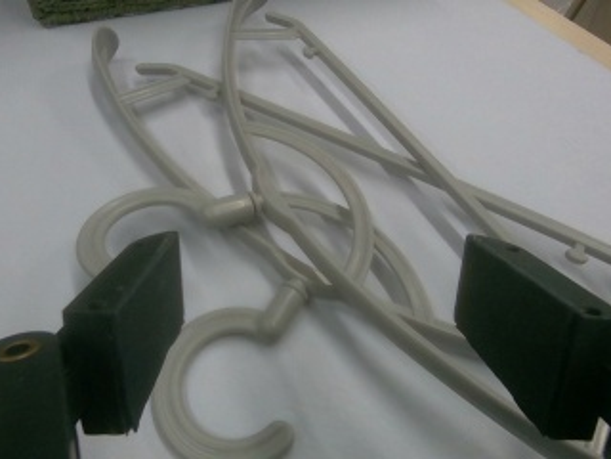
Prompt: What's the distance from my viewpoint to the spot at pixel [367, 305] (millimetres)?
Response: around 185 millimetres

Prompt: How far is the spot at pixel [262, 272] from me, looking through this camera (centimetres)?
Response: around 20.8 centimetres

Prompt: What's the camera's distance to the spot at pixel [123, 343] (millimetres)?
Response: around 67 millimetres

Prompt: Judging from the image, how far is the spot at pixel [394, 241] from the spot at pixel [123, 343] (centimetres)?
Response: around 18.3 centimetres

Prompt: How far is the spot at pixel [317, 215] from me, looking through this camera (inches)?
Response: around 9.3 inches

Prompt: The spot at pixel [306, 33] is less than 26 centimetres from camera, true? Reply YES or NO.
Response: NO

